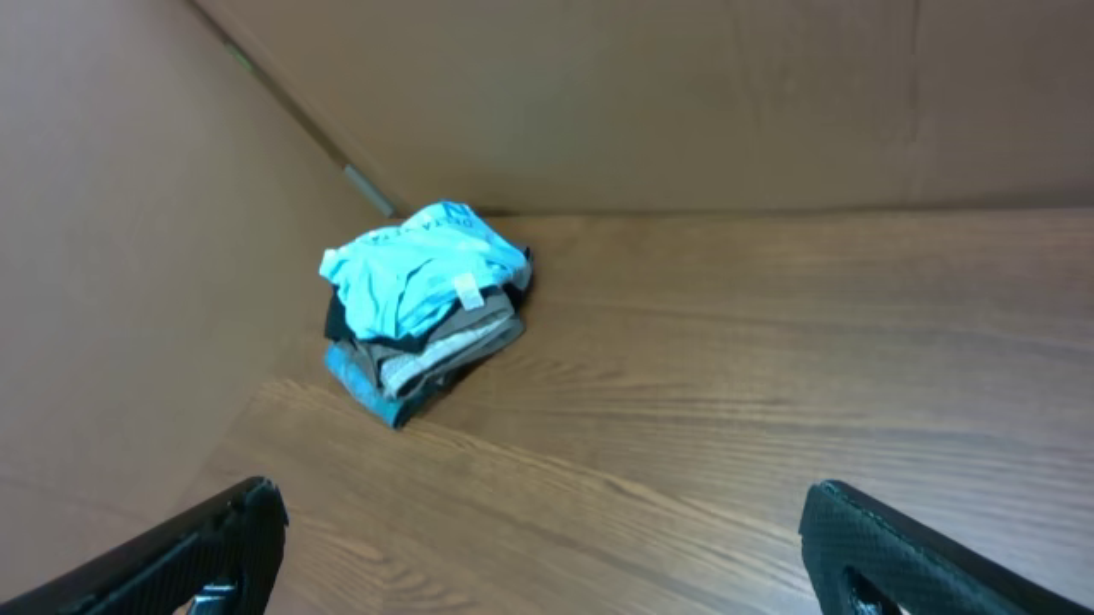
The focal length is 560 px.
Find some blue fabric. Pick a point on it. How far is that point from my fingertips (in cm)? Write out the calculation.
Where the fingertips would meet: pixel (540, 508), depth ≈ 9.5 cm
Blue fabric: pixel (394, 270), depth ≈ 72.2 cm
Forward = object depth - fingertip depth = 72.2 - 9.5 = 62.7 cm
Right of the fingertips ≈ -19.2 cm
Down from the fingertips ≈ -8.0 cm
Straight-line distance = √(forward² + right² + down²) = √(62.7² + (-19.2)² + (-8.0)²) = 66.1 cm
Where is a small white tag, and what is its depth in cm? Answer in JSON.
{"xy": [465, 282], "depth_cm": 71.7}
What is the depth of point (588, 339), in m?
0.701
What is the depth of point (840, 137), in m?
0.560
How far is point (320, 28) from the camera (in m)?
0.724
